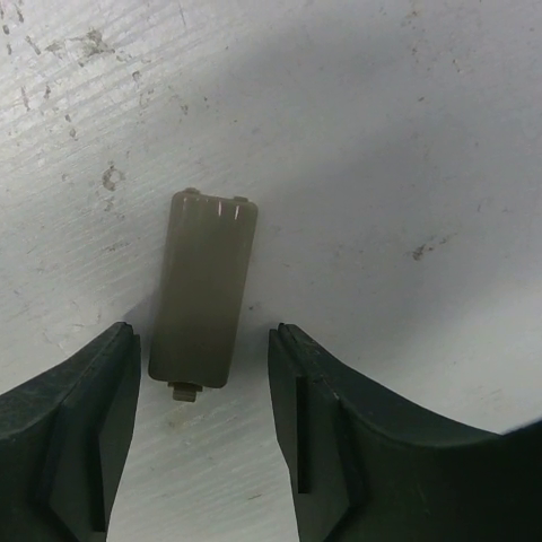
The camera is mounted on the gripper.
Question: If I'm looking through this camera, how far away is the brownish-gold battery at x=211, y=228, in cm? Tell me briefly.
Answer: The distance from the camera to the brownish-gold battery at x=211, y=228 is 13.6 centimeters.

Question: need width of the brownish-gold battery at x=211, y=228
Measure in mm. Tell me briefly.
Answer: The width across the brownish-gold battery at x=211, y=228 works out to 23 millimeters.

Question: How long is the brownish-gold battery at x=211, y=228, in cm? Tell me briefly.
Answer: The length of the brownish-gold battery at x=211, y=228 is about 6.1 centimeters.

